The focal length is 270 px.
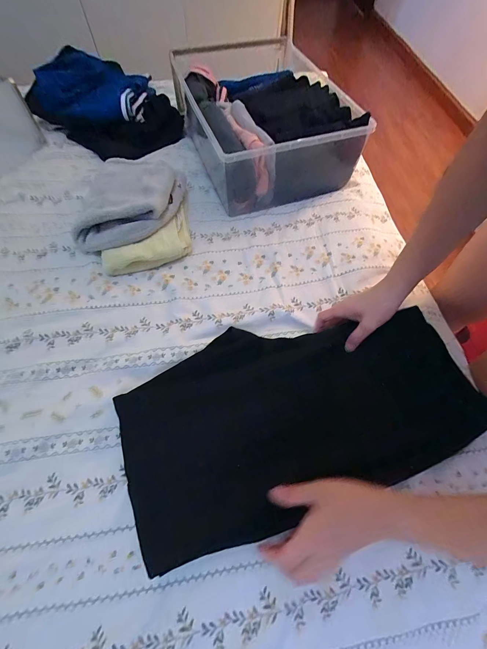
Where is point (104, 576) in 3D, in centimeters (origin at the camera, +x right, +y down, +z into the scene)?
(-15.8, 28.8, 30.9)

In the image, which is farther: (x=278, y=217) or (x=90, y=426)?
(x=278, y=217)

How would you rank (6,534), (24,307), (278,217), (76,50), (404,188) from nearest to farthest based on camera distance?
(6,534) < (24,307) < (278,217) < (76,50) < (404,188)

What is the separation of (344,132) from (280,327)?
1.275ft

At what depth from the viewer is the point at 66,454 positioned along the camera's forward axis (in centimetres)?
36.5

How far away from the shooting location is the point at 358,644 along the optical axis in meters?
0.29

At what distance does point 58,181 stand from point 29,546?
674 millimetres

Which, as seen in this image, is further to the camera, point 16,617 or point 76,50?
point 76,50

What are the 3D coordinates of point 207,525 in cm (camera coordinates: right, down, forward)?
(-4.4, 24.6, 33.1)

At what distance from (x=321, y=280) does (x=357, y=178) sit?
33.7cm

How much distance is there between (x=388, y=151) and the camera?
5.895 feet

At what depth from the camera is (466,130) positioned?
189.1 cm

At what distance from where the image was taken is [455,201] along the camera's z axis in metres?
0.32

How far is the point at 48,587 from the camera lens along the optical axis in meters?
0.30

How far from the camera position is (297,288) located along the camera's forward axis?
1.657 ft

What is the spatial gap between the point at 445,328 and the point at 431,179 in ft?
6.50

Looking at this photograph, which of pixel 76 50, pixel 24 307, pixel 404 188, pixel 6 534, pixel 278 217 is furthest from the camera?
pixel 404 188

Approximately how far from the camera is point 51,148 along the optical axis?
0.67 m

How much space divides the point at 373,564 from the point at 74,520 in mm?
364

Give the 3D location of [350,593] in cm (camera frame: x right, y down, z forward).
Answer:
(12.1, 30.4, 30.6)

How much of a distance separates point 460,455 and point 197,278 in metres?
0.48

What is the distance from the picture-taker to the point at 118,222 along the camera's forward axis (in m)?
0.49

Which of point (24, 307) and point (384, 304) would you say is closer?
point (384, 304)
